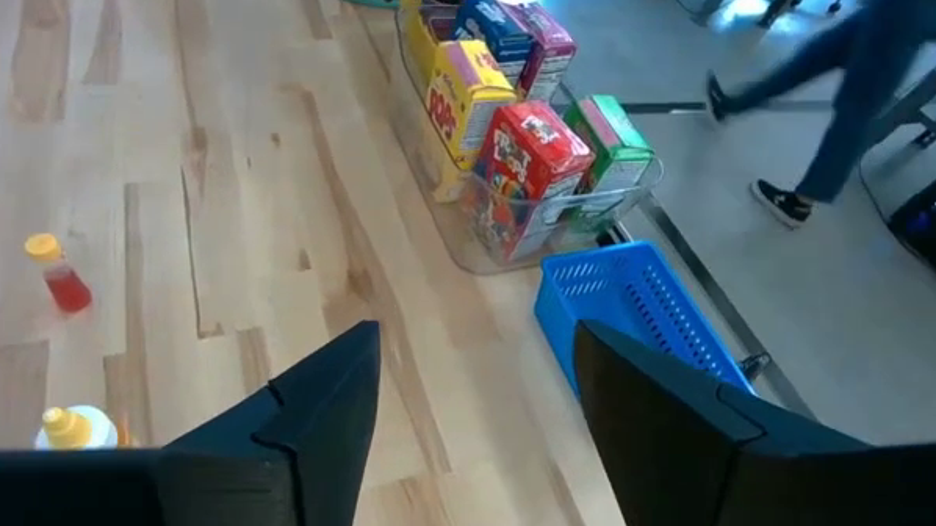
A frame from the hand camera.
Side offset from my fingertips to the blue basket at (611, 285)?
Right by 5.6 in
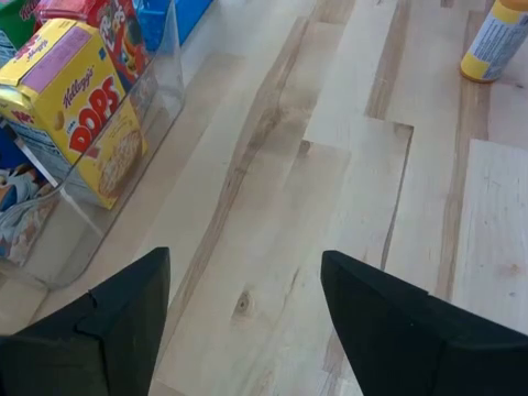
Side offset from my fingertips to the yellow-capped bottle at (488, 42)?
Right by 8.8 in
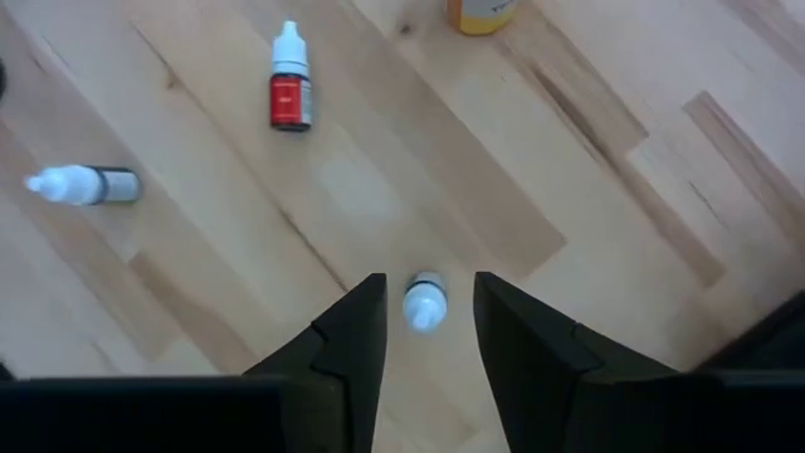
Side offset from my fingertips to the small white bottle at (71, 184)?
Left by 6.1 in
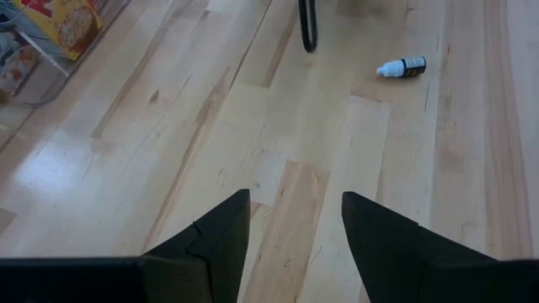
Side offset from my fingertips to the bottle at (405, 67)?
Right by 5.1 in
